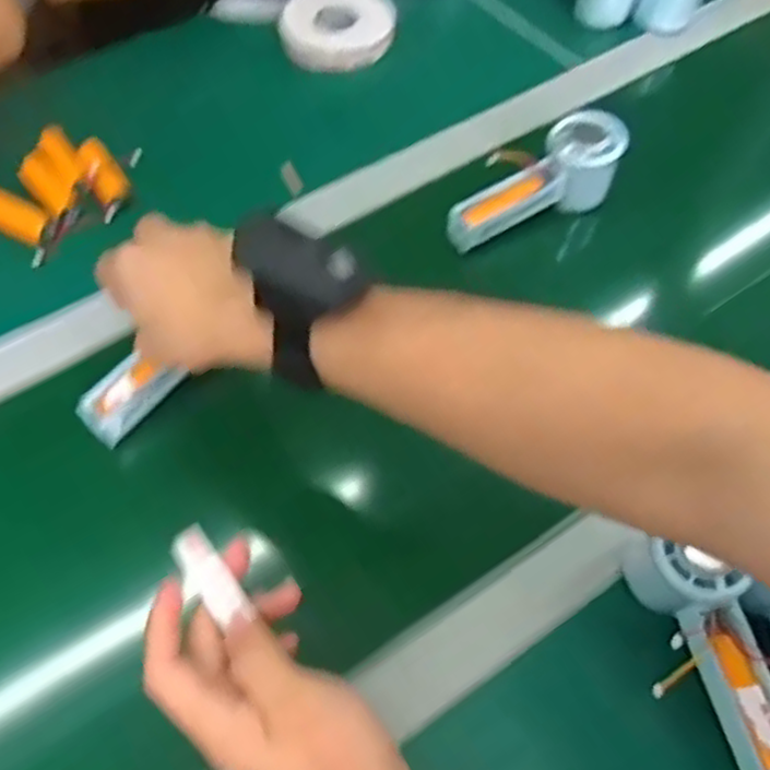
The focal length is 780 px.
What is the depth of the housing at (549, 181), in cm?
63.4
